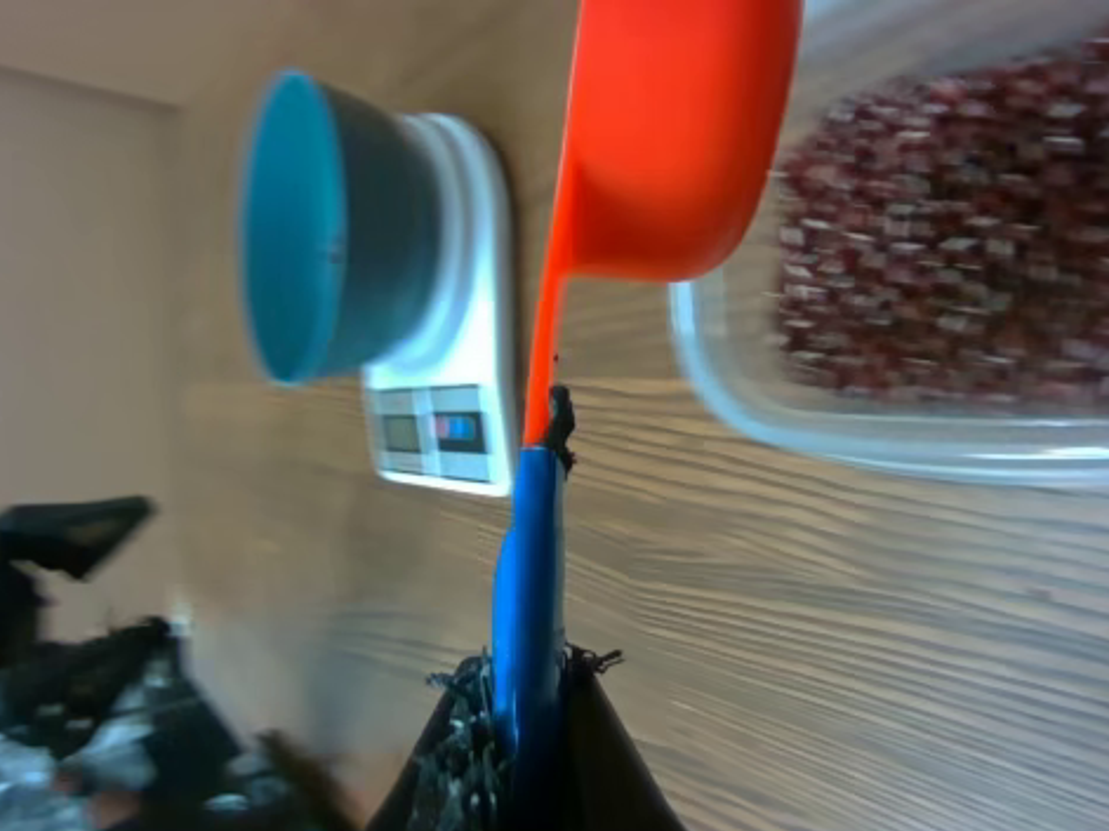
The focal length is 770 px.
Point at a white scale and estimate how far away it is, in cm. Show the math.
Pixel: (441, 401)
Opposite edges: (440, 116), (440, 486)
Span in pixels = 486 − 116 = 370 px
Real span ≈ 21.2 cm
Depth = focal length × real span ÷ span in pixels = 770 × 21.2 ÷ 370 = 44.1 cm
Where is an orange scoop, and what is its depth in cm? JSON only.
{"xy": [681, 60], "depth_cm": 11.3}
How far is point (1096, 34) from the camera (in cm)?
17.8
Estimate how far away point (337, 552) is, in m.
0.637
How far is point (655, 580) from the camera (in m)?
0.342
